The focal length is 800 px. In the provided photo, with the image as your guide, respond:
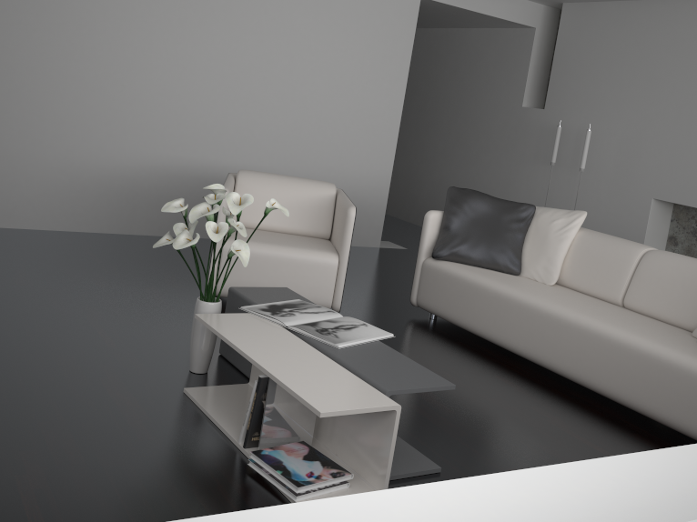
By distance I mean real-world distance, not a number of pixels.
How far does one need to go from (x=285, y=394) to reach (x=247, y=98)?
394 cm

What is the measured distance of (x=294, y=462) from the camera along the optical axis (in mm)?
2679

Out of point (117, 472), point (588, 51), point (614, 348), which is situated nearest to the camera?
point (117, 472)

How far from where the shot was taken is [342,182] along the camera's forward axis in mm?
6892

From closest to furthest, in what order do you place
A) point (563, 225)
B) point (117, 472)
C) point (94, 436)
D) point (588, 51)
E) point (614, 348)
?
point (117, 472) → point (94, 436) → point (614, 348) → point (563, 225) → point (588, 51)

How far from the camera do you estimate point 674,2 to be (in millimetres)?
6213

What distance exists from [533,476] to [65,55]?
542 cm

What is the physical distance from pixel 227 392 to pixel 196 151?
3.28 metres

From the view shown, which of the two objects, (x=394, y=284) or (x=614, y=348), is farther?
(x=394, y=284)

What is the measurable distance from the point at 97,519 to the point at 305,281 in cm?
233

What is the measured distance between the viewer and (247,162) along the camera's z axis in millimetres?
6404

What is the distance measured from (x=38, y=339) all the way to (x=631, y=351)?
8.60 ft

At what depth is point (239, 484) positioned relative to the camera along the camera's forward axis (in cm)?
259

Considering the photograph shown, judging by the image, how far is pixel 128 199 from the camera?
19.7 ft

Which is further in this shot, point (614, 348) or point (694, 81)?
point (694, 81)

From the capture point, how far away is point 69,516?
7.48ft

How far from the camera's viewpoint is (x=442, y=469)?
291 cm

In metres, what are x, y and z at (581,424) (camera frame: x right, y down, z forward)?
(1.02, 0.71, 3.58)

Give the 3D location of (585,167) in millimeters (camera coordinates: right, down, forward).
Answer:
(2110, -825, 7010)

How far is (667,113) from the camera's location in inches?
247

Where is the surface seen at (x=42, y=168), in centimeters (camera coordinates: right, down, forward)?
(-214, -65, 565)

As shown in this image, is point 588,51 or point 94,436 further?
point 588,51

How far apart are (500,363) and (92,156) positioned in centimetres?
330
